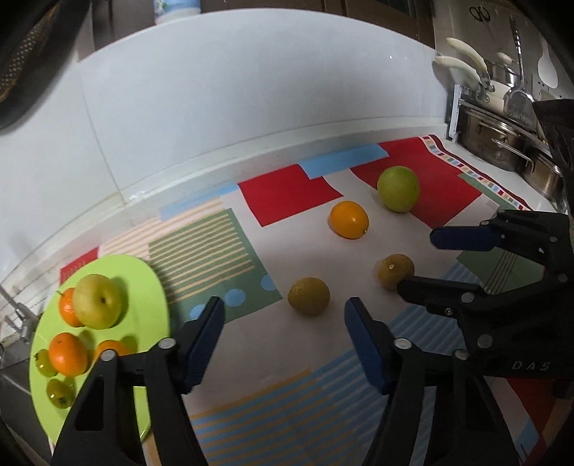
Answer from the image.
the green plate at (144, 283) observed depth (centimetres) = 16.1
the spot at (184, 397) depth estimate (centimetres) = 10.8
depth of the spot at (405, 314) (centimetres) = 13.7
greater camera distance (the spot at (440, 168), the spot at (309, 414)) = spot at (440, 168)
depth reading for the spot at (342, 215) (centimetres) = 18.7
